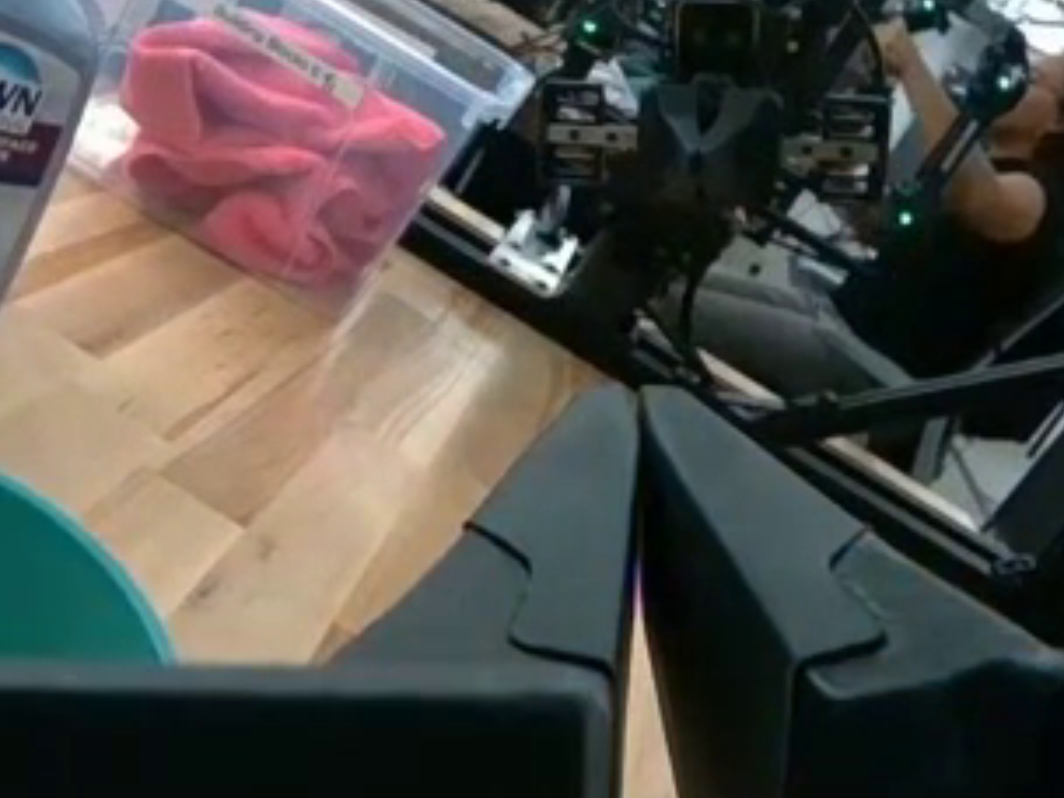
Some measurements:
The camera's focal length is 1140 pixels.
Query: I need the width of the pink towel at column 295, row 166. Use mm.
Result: About 165 mm.
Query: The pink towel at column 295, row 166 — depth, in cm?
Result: Close to 59.6 cm.
